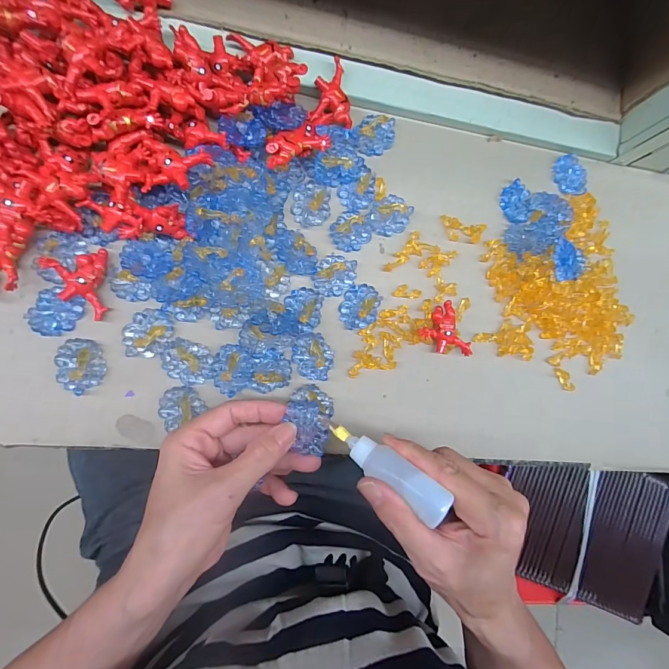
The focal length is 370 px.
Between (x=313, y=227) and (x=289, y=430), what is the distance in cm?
16.2

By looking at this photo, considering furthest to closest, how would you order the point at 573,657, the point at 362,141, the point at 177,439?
the point at 573,657 > the point at 362,141 > the point at 177,439

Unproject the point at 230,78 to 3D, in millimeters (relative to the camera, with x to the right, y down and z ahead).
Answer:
(-78, -193, 275)

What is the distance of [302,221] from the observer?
29.5 centimetres

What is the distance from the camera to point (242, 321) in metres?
0.28

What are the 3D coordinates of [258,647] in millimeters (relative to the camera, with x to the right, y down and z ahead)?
(-47, 195, 228)

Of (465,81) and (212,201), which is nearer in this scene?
(212,201)

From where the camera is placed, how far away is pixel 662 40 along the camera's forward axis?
0.30m

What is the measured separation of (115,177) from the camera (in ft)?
0.79

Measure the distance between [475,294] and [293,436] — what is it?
0.660 ft

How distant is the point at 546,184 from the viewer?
0.34 m

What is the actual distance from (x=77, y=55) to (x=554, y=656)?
54.7 centimetres

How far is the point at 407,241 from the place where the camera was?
1.017 ft

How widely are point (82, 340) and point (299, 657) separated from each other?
0.25 m

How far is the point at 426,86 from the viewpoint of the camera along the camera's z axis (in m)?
0.30

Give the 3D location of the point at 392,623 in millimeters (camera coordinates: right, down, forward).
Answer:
(40, 200, 253)

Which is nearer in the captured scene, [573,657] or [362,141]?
[362,141]

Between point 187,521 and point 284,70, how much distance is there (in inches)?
11.98

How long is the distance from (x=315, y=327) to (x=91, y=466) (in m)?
0.34

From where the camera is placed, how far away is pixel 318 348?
0.28 metres

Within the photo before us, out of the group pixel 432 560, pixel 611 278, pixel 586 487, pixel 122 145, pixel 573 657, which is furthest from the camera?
pixel 573 657

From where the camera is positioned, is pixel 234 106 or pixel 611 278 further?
pixel 611 278

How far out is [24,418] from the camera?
10.08 inches
